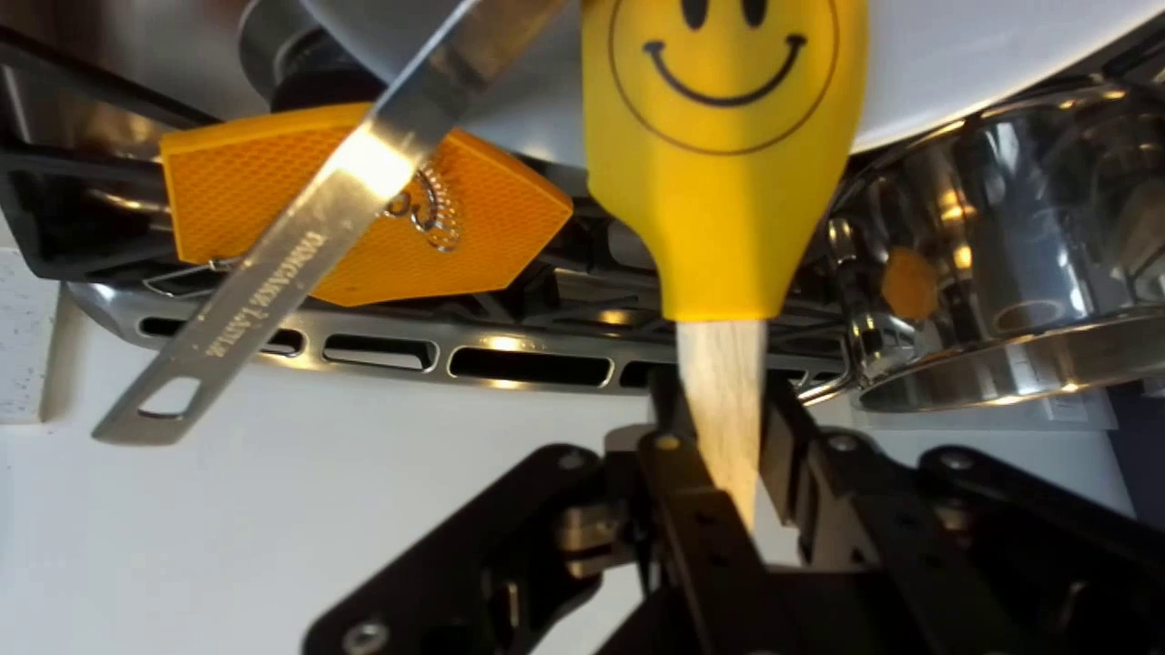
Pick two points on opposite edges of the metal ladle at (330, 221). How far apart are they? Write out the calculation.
Real size ≈ 1.7 cm
Opposite edges: (299, 194), (355, 243)
Size in the image = √((355 - 299)² + (243 - 194)²) = 74 px
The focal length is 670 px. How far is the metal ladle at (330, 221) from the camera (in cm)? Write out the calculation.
Depth = focal length · real size / size in the image = 670 · 1.7 / 74 = 15.4 cm
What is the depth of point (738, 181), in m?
0.141
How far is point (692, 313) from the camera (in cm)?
15.0
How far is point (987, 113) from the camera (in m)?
0.260
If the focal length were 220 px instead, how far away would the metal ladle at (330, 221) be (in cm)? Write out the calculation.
Depth = focal length · real size / size in the image = 220 · 1.7 / 74 = 5.1 cm
